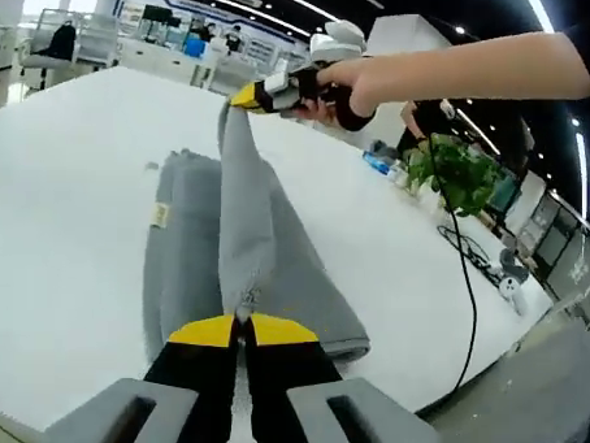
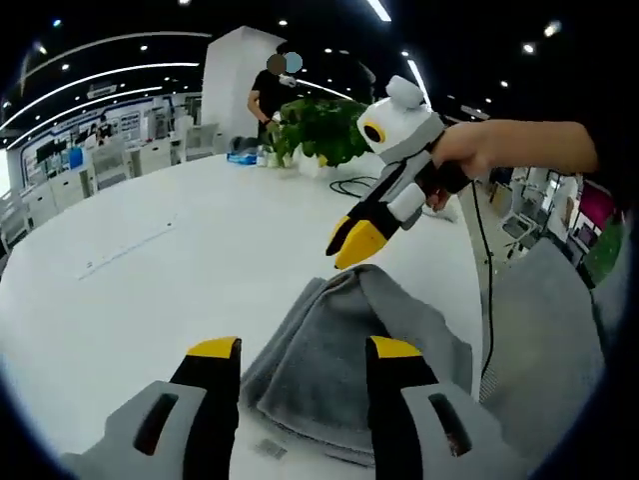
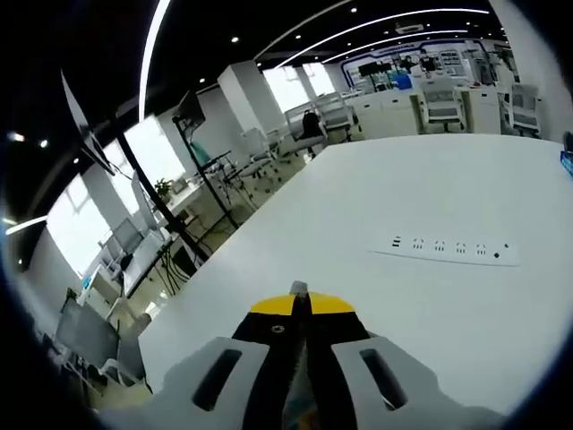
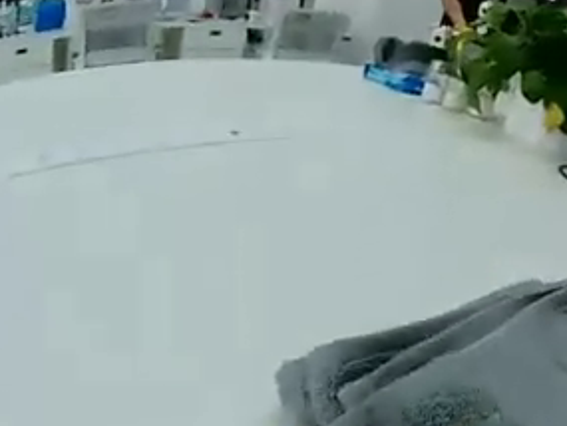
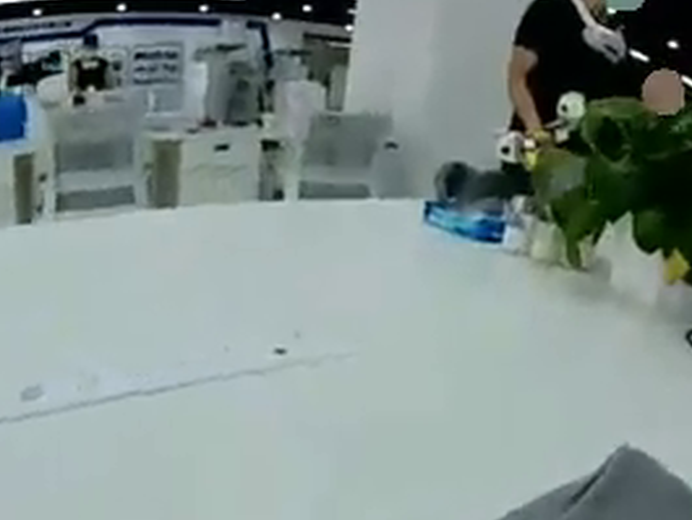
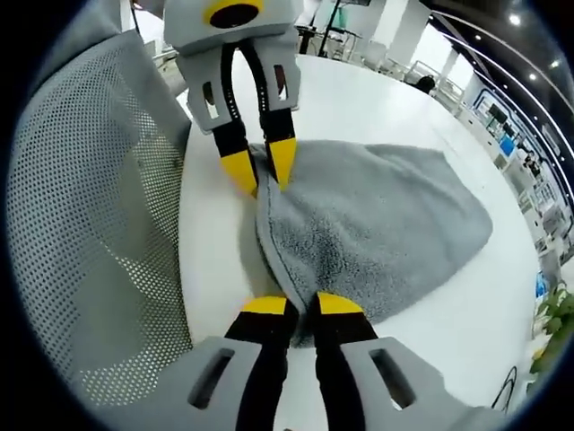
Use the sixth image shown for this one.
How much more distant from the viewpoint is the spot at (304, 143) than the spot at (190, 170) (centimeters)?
3.3 centimeters.
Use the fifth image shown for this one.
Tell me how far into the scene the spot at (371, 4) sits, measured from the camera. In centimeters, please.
379.8 centimeters.
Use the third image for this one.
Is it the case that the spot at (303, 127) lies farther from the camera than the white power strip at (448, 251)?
Yes.
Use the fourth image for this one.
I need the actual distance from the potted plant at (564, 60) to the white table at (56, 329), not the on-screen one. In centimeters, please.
70.6 centimeters.
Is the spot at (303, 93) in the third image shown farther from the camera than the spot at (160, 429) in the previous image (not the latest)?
Yes.
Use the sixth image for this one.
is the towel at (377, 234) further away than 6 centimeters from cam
Yes.
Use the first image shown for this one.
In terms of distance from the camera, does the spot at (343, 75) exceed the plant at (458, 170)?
No.
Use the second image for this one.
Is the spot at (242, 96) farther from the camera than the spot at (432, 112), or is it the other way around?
The spot at (242, 96).
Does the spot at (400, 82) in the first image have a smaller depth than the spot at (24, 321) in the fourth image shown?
No.
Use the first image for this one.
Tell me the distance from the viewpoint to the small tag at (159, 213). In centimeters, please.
27.2 centimeters.
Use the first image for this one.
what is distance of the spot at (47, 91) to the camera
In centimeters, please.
37.0 centimeters.
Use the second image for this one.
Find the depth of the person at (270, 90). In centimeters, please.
129.1 centimeters.
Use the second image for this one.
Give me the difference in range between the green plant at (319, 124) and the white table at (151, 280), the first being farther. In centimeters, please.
35.0 centimeters.
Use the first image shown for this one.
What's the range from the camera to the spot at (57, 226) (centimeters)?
17.9 centimeters.
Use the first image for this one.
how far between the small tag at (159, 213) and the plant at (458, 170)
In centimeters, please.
88.9 centimeters.
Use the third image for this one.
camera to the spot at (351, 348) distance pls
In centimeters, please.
5.3 centimeters.
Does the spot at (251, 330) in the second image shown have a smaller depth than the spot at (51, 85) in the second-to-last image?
Yes.
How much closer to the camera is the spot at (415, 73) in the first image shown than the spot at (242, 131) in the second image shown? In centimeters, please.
257.5 centimeters.
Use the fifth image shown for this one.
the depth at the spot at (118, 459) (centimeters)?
30.0 centimeters.
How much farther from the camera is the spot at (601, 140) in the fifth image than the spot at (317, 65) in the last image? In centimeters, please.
20.8 centimeters.
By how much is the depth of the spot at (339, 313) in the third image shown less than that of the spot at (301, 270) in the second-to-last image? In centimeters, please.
58.8 centimeters.
